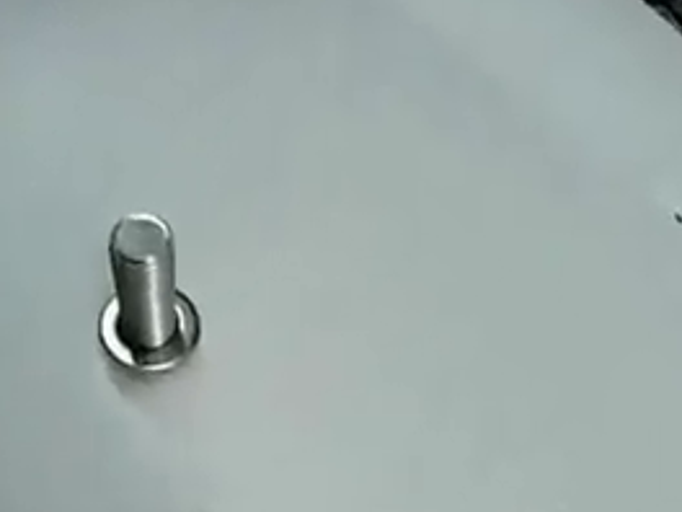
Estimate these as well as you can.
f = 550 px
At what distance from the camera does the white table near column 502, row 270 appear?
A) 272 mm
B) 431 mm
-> A)
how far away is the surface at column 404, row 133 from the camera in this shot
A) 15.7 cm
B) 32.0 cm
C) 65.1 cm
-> B)
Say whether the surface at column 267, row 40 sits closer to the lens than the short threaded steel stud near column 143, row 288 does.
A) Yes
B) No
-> B)
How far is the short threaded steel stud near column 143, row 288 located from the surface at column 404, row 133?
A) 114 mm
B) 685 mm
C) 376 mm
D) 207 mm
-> D)
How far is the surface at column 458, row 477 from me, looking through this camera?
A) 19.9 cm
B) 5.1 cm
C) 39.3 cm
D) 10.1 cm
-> A)
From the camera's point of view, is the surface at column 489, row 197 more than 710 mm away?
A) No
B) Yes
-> A)
